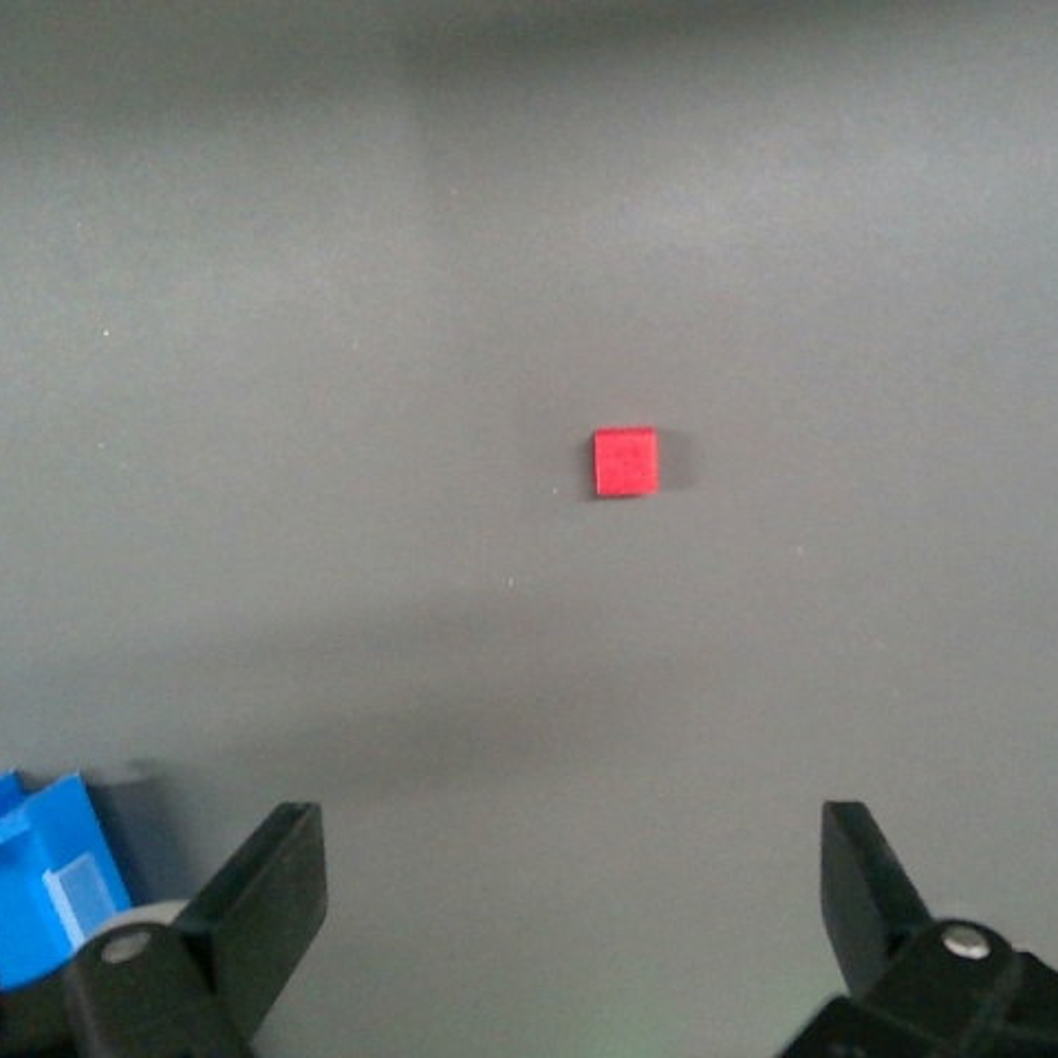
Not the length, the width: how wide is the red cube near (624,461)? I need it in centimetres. approx. 4.0 cm
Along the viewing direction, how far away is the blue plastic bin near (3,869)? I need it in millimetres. approx. 576 mm
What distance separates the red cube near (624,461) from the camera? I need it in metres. approx. 0.532 m
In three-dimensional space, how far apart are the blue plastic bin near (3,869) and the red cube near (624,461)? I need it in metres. approx. 0.506 m
